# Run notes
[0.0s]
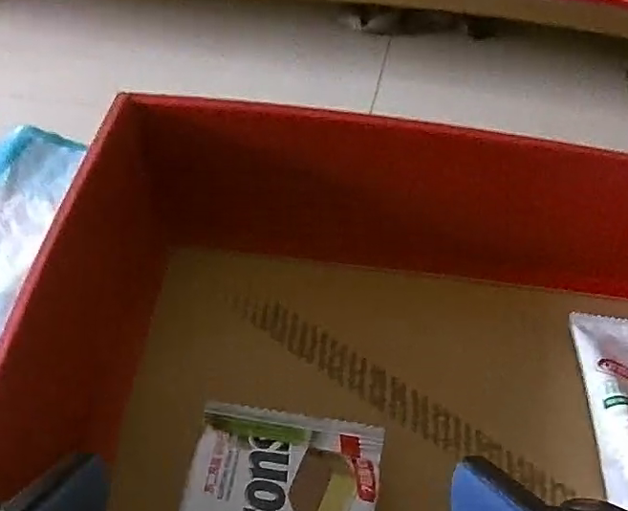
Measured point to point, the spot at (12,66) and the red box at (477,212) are 757 mm apart.
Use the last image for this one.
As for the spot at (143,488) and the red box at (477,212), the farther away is the red box at (477,212).
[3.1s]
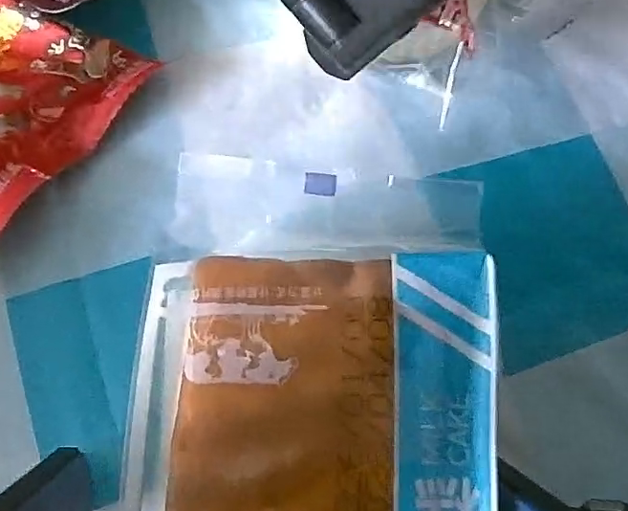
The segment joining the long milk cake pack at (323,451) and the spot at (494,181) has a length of 88 mm.
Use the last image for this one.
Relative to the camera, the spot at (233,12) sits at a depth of 196 mm.
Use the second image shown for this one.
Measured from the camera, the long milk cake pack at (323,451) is 125 mm away.
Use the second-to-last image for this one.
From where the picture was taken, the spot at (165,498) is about 217 mm away.
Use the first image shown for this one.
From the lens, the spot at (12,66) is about 838 mm away.
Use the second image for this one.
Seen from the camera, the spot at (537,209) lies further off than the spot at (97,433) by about 28 mm.
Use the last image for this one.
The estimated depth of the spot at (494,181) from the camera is 178 mm.
